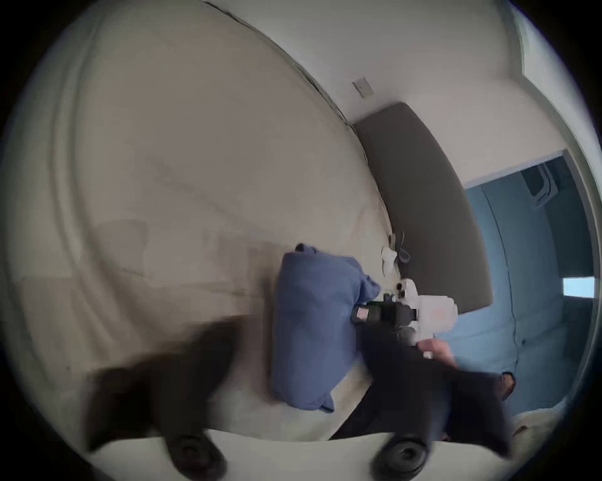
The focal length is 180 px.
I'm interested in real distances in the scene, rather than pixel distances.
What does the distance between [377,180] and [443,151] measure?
1.596 ft

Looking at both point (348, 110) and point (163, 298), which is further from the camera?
point (348, 110)

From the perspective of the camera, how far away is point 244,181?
19.1 cm

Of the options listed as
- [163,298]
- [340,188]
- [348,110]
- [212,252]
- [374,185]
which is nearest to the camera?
[163,298]

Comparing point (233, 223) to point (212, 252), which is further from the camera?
point (233, 223)

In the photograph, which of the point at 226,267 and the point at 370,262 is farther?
the point at 370,262

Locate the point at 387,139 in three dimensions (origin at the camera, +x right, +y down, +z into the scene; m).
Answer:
(0.595, -0.705, 1.011)

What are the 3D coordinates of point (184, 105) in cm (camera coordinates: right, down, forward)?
(-13.8, -16.1, 13.8)

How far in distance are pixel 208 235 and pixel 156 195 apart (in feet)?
0.185

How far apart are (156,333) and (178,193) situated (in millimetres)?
110

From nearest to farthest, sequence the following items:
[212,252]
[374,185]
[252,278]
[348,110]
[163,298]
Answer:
[163,298]
[212,252]
[252,278]
[374,185]
[348,110]

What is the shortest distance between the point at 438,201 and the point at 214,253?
1039mm

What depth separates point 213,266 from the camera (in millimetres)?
135

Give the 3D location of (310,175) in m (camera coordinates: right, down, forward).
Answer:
(0.018, -0.128, 0.328)

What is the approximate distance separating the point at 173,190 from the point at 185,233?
40mm

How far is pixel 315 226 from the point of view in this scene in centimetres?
28.8

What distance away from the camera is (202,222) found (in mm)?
137

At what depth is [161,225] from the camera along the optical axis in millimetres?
107

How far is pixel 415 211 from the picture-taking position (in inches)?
32.94

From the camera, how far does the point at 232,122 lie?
19.8cm

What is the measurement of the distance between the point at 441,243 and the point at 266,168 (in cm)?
90.7

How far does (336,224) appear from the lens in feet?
1.170

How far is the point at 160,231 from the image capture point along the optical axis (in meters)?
0.105
